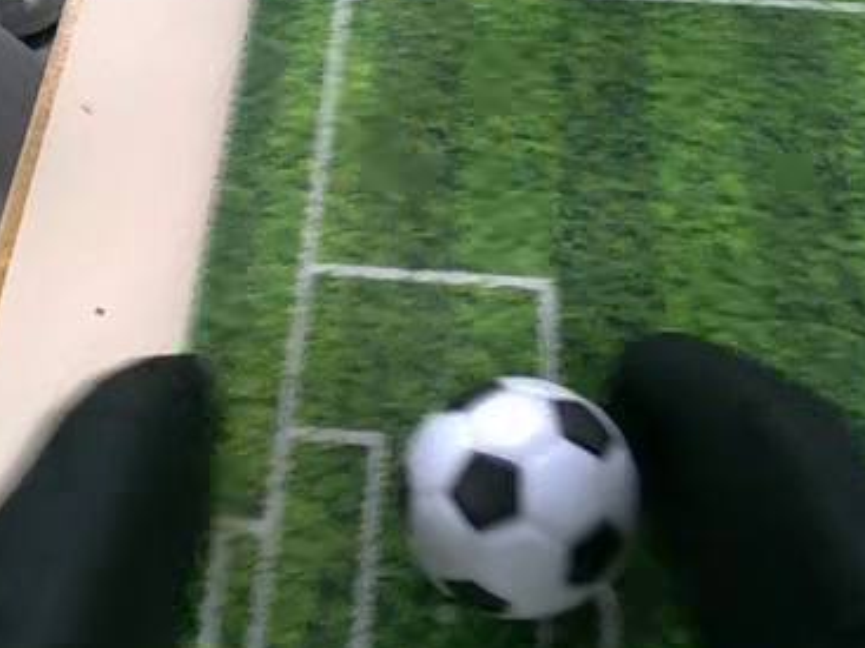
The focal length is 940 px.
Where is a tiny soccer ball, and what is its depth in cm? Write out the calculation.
Pixel: (522, 481)
Opposite edges: (520, 378), (520, 618)
Apparent size = 618 − 378 = 240 px
Actual size ≈ 2.2 cm
Distance = focal length × actual size ÷ apparent size = 940 × 2.2 ÷ 240 = 8.6 cm
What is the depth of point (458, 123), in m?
0.127
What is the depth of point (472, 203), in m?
0.121
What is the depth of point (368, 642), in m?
0.096
